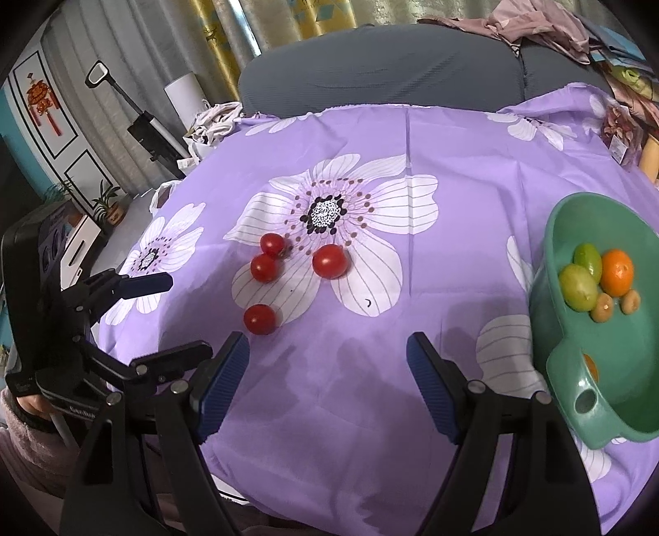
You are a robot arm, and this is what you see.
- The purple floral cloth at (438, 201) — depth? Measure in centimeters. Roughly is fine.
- Approx. 23cm
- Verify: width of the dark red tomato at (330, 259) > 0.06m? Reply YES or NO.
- NO
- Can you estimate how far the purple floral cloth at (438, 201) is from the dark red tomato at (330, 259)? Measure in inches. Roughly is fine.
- Approx. 5in
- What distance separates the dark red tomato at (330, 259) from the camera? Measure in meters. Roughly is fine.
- Approx. 0.22m
